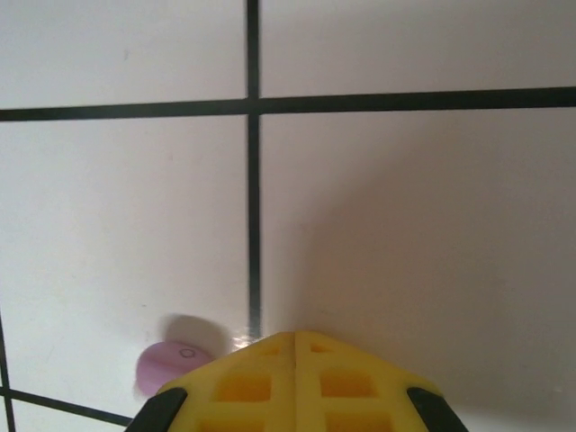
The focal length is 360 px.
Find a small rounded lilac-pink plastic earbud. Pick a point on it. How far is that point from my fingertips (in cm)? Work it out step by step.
Where the fingertips would meet: pixel (295, 350), depth ≈ 9.3 cm
Small rounded lilac-pink plastic earbud: pixel (165, 360), depth ≈ 10.2 cm
Forward = object depth - fingertip depth = 10.2 - 9.3 = 0.9 cm
Right of the fingertips ≈ -3.7 cm
Down from the fingertips ≈ 0.6 cm
Total distance = √(forward² + right² + down²) = √(0.9² + (-3.7)² + 0.6²) = 3.9 cm
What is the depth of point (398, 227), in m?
0.08
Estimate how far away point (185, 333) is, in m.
0.11
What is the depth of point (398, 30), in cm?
7.7
